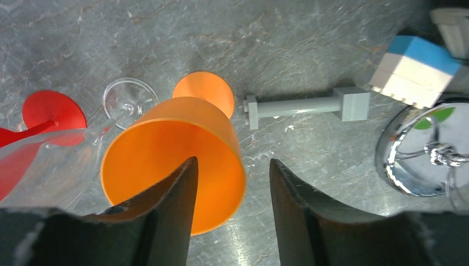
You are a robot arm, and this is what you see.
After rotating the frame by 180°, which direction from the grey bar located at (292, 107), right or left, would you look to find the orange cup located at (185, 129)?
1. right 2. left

1. right

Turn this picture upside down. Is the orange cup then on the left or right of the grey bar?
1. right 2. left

1. right

